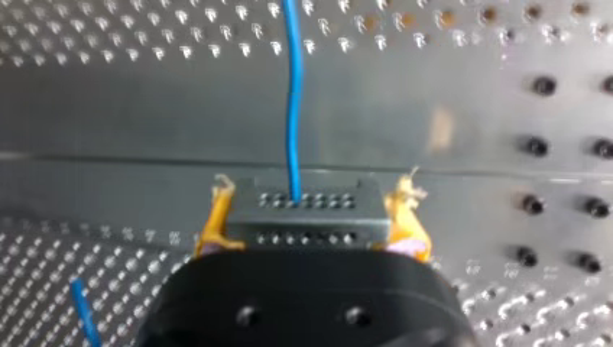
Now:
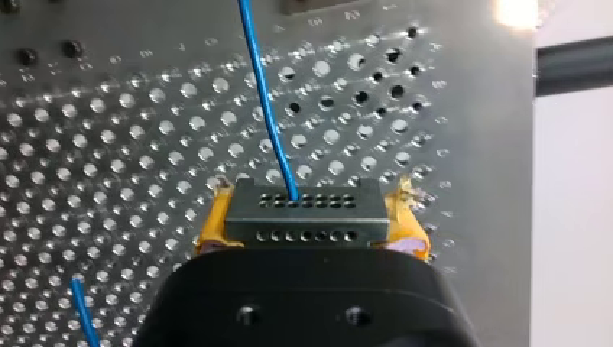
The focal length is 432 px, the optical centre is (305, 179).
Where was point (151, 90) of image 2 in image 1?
out of view
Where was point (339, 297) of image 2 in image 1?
on the gripper
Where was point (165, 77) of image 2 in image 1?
out of view
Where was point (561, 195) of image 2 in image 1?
out of view
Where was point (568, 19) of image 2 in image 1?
out of view
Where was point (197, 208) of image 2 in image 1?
out of view
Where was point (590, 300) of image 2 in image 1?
out of view
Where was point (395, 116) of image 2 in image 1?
out of view
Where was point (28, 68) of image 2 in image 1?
[516, 265]
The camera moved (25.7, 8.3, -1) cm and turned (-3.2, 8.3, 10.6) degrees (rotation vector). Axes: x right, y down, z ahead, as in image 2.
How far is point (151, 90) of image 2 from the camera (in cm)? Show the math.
Match in image 1: out of view, so can't triangulate
Estimated depth ≈ 26.3 cm
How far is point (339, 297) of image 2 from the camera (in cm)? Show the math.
Match in image 1: it moves with the camera, so can't triangulate
Estimated depth ≈ 7.5 cm
